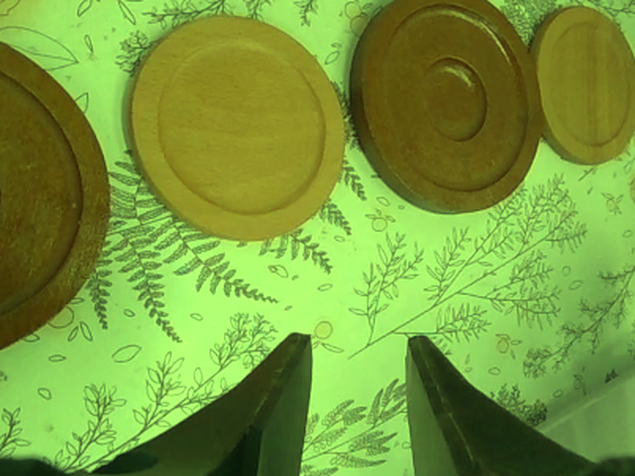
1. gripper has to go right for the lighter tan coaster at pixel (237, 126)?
No
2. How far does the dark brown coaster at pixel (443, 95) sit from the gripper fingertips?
18.3cm
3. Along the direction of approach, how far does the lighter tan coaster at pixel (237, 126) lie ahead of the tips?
11.9cm
